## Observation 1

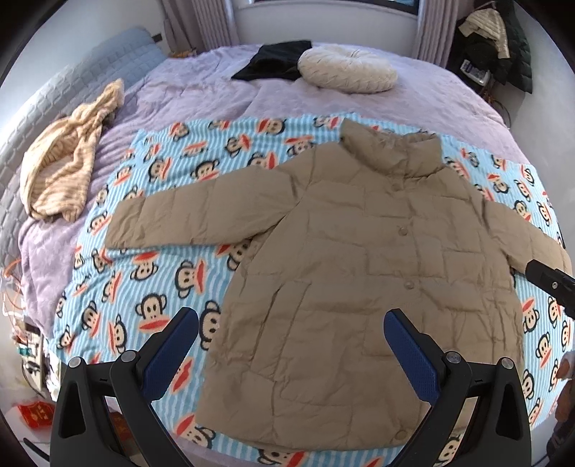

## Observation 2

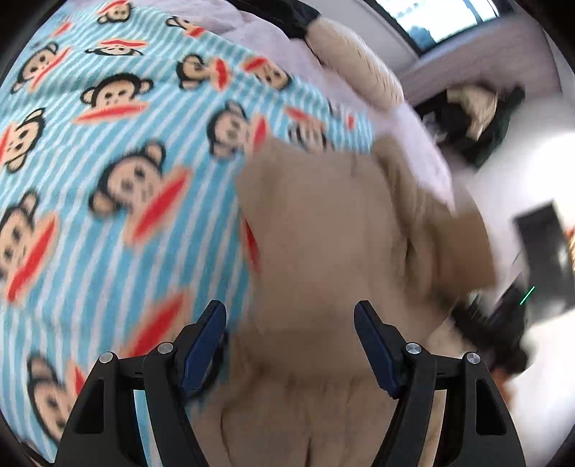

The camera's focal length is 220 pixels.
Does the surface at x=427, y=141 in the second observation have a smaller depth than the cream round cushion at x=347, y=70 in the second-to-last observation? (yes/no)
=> No
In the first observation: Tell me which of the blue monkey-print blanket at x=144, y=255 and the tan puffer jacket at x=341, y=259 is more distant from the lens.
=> The blue monkey-print blanket
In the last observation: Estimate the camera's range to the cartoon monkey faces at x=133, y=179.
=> 4.4 in
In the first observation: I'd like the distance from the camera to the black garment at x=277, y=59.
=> 26.1 in
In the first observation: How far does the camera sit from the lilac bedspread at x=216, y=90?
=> 28.0 in
